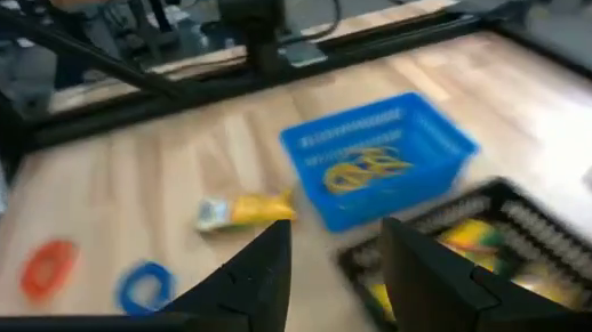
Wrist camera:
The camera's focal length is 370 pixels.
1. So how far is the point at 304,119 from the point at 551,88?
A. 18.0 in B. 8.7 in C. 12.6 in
C.
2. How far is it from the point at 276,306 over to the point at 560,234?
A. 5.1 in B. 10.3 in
B.
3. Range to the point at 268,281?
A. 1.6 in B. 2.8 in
B.
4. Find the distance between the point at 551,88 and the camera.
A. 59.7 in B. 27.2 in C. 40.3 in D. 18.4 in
D.
